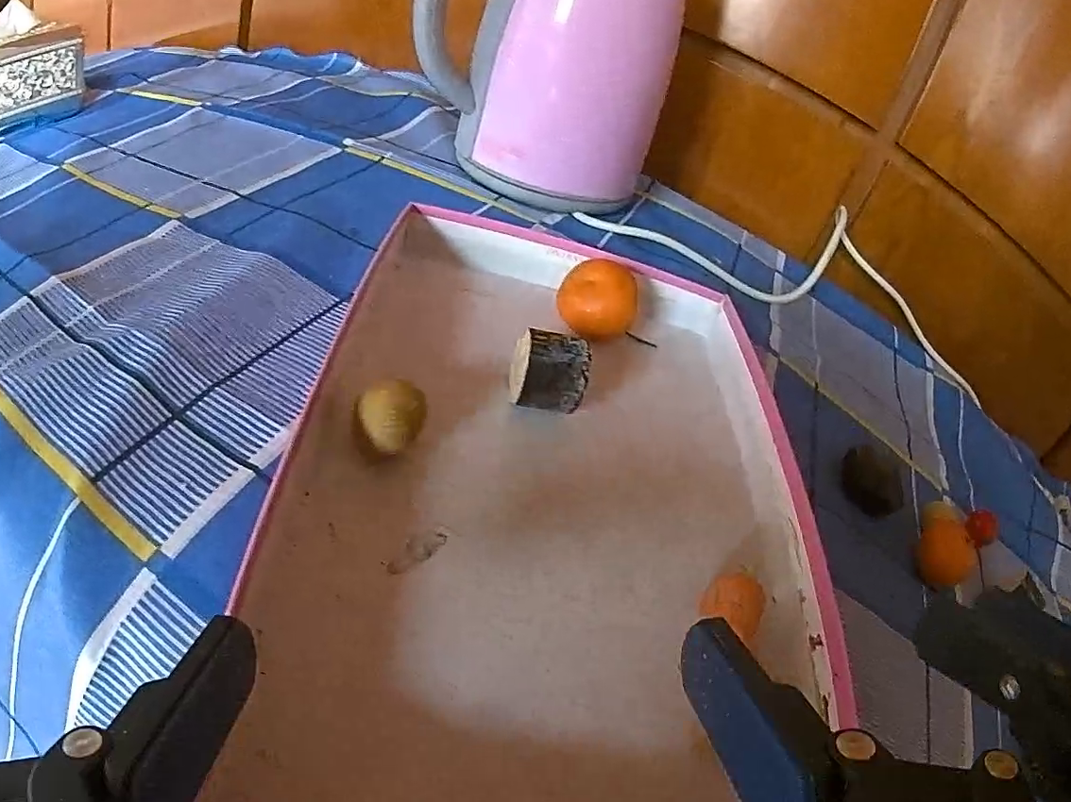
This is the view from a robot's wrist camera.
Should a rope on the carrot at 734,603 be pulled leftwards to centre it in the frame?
Yes.
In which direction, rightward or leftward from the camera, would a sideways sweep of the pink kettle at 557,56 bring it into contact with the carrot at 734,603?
Rightward.
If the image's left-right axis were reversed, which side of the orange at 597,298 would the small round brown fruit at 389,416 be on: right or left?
Right.
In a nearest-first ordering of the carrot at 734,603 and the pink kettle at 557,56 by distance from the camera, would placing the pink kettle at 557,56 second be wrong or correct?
Correct.
